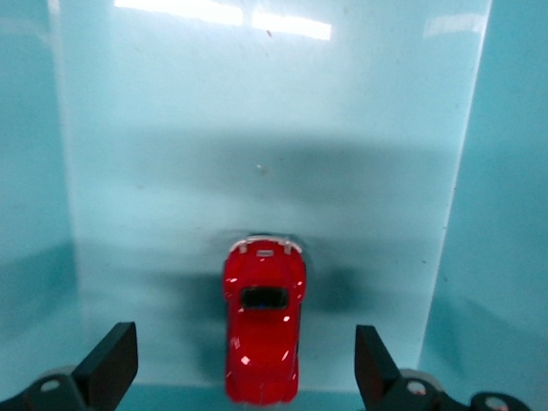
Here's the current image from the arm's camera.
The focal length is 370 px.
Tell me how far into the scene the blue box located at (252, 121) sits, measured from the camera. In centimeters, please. 19.8
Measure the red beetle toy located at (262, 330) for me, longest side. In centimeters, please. 9.4
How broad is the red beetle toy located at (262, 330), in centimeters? 3.8
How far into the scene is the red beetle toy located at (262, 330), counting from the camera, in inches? 7.6
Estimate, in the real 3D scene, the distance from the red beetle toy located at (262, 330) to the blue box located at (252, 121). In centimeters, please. 11.0
